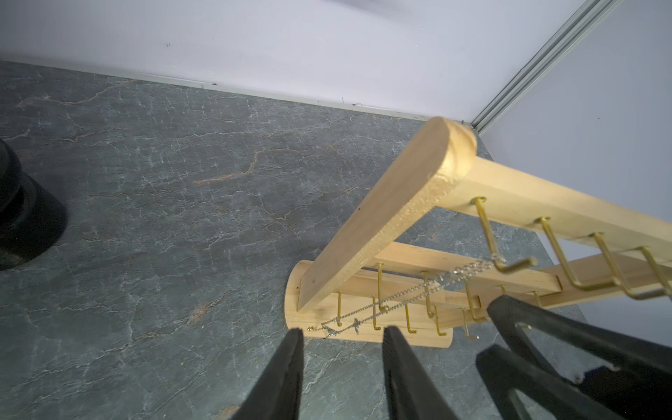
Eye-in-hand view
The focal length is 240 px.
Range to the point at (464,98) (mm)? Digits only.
646

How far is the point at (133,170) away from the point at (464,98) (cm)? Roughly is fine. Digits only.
74

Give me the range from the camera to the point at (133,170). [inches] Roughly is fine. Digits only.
13

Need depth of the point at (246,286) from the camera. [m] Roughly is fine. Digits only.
0.30

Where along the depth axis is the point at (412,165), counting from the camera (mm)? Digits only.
100

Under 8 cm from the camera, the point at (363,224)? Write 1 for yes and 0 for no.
0

